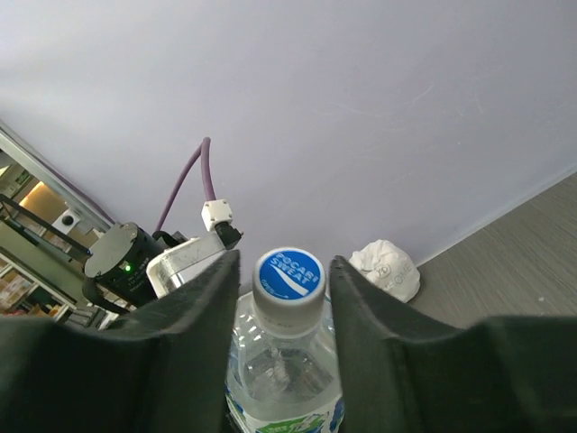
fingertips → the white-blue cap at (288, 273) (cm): 1.6
